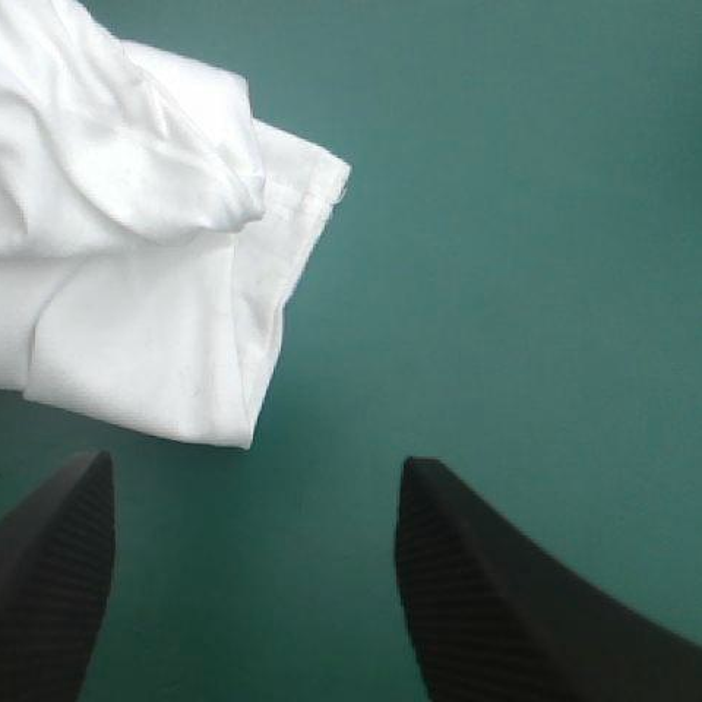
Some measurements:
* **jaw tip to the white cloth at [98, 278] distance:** 144 millimetres
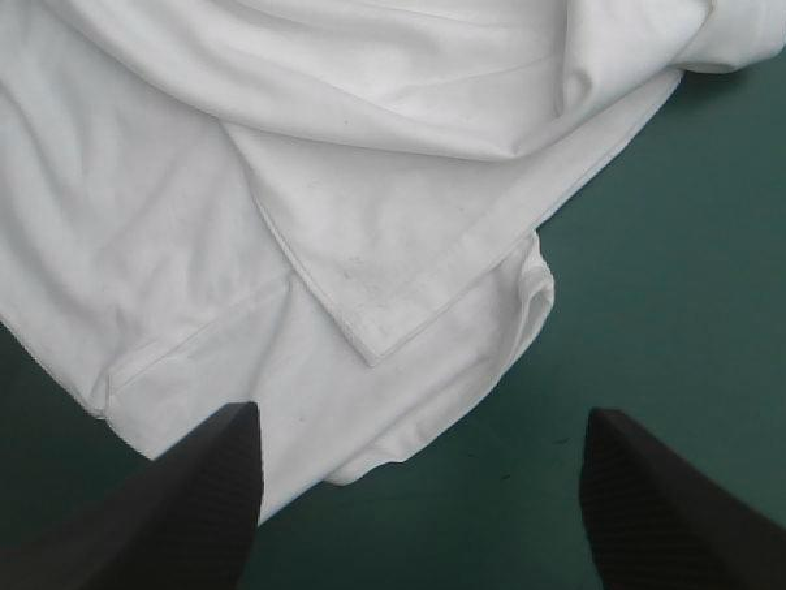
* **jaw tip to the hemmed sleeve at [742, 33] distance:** 302 millimetres
